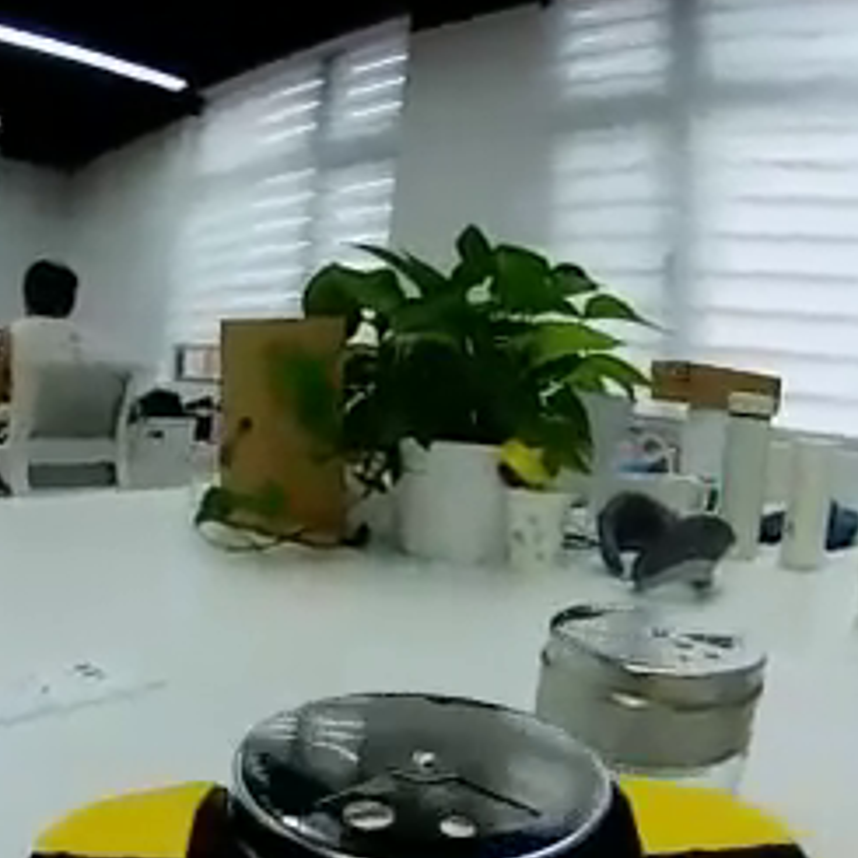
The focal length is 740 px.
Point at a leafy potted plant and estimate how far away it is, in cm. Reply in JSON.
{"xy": [478, 358], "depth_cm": 74.5}
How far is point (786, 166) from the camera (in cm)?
202.6
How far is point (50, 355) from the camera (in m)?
2.300
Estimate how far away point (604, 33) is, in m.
2.385
